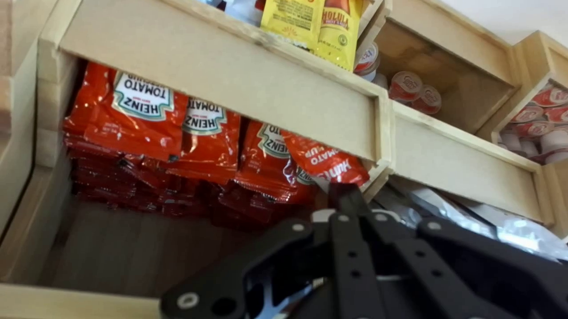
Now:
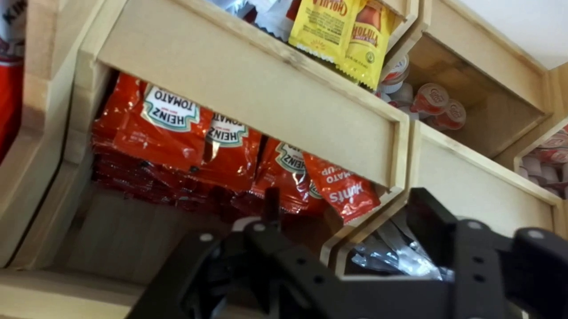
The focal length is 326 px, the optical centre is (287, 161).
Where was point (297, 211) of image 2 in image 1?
[286, 199]
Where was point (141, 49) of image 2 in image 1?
[106, 35]
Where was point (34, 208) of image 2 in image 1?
[7, 214]
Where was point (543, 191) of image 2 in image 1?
[521, 159]
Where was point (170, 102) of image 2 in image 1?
[142, 90]
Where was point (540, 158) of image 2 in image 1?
[517, 133]
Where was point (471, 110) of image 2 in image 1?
[445, 93]
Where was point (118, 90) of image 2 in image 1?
[87, 84]
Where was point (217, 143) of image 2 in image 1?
[195, 132]
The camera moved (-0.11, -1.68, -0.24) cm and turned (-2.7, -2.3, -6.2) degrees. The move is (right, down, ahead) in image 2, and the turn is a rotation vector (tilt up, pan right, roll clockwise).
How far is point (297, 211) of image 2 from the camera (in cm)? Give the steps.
Match in image 1: (286, 199)
Lens distortion: small
Without the rotation = (286, 199) rotated by (2.7, 2.3, 6.2) degrees = (296, 184)
Shift in y = 184 − 211 = -27 px
Pixels from centre = 184 − 161 = 23 px
Depth = (focal length × move down − pixels from centre × move ahead) / shift = (326 × (-1.68) − 23 × (-0.24)) / (-27) = (-547.68 − (-5.52)) / (-27) = -542.16 / (-27) = 20.1 cm
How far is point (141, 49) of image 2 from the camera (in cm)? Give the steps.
Match in image 1: (106, 35)
Lens distortion: small
Without the rotation = (106, 35) rotated by (2.7, 2.3, 6.2) degrees = (135, 2)
Shift in y = 2 − 49 = -47 px
Pixels from centre = 2 − 161 = -159 px
Depth = (focal length × move down − pixels from centre × move ahead) / shift = (326 × (-1.68) − (-159) × (-0.24)) / (-47) = (-547.68 − 38.16) / (-47) = -585.84 / (-47) = 12.5 cm
